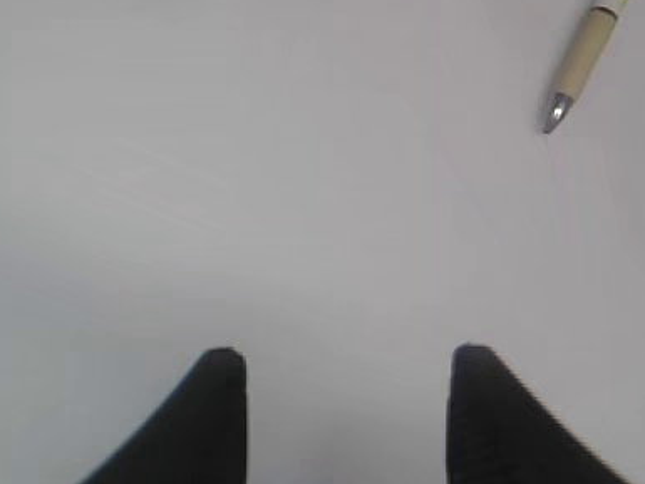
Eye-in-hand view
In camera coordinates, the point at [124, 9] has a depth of 311 mm.
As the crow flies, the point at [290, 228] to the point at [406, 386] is 74 mm.
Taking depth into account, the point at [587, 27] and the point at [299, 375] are 179 mm apart.
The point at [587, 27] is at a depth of 328 mm.
